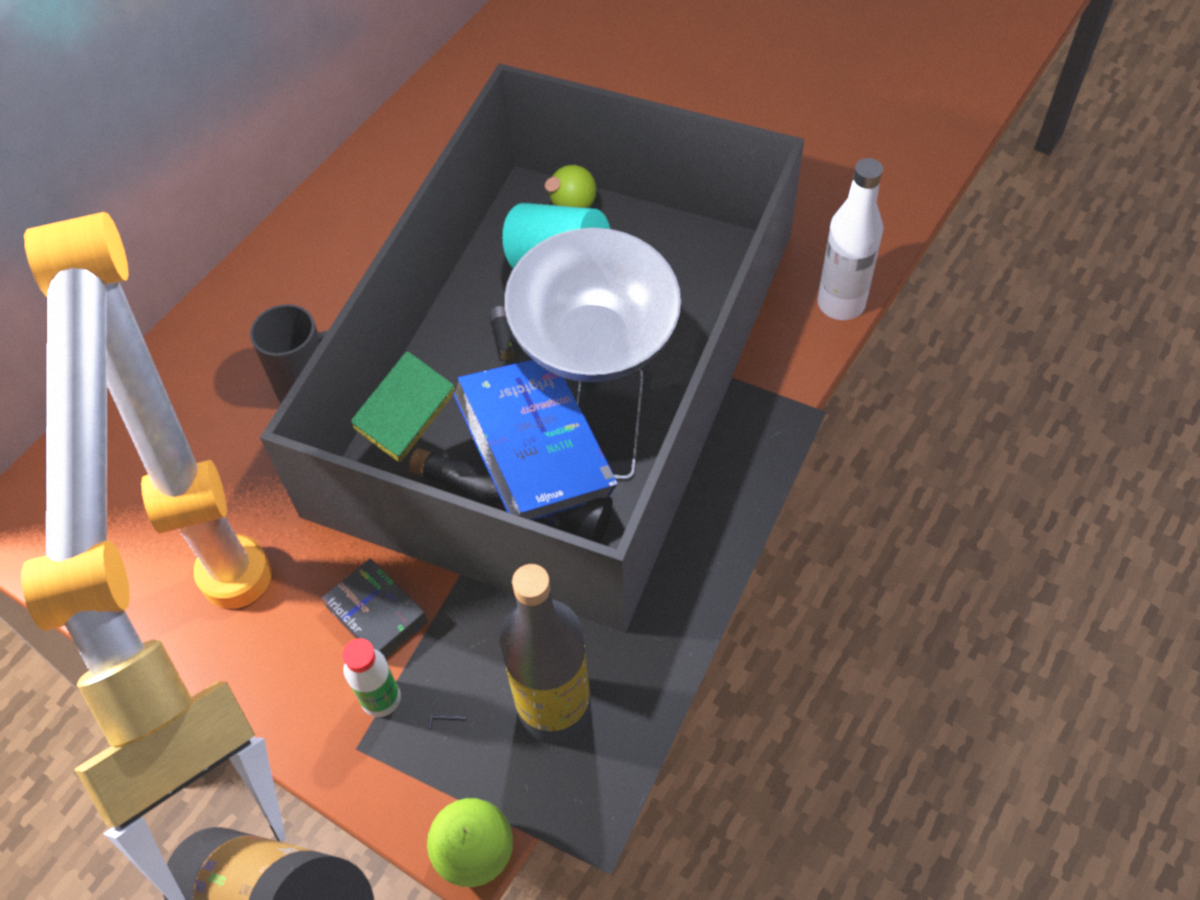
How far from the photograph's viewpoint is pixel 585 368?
1.38 meters

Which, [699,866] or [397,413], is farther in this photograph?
[699,866]

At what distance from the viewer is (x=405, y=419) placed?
1.31 m

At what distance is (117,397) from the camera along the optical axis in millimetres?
1117

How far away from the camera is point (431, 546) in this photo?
4.361 feet

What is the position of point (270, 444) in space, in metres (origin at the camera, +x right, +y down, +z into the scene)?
(-0.340, -0.006, 1.270)

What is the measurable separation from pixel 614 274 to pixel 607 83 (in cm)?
48.8

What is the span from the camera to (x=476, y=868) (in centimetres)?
113.5

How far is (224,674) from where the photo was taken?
1311 millimetres

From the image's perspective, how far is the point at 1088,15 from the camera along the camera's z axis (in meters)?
2.60

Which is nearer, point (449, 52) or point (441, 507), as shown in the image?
point (441, 507)

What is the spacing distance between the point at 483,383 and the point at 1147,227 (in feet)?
6.75

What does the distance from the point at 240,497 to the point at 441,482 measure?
0.793 feet

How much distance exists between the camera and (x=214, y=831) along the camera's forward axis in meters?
1.09

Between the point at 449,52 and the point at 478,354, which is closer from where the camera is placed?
the point at 478,354

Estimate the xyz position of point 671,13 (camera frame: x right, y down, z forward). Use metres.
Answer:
(0.108, -0.657, 1.852)

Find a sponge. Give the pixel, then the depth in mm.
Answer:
(403,406), 1314 mm

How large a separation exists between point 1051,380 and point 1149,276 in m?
0.38
